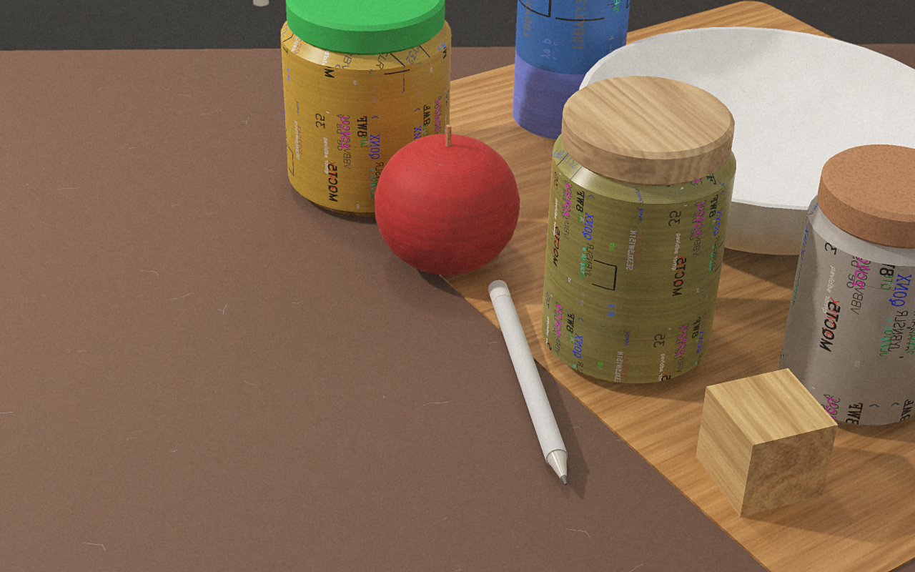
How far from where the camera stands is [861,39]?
2539 millimetres

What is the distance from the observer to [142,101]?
0.82 metres

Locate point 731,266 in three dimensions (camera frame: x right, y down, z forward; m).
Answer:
(0.131, -0.009, 0.694)

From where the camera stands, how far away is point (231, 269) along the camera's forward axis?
0.69m

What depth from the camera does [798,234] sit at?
0.65 metres

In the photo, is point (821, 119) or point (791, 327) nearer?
point (791, 327)

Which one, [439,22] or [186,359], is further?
[439,22]

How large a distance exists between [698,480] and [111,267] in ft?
0.97

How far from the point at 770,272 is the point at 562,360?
0.13m

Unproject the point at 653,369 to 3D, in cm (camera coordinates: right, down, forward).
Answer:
(8.2, 3.5, 60.6)

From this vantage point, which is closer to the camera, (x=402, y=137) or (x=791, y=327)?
(x=791, y=327)

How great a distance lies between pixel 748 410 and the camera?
548 mm

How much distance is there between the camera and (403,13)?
676mm

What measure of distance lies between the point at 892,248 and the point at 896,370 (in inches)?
2.18

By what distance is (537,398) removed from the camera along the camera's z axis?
59.5cm

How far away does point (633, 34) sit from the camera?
2.975ft

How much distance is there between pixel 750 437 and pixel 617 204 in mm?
103
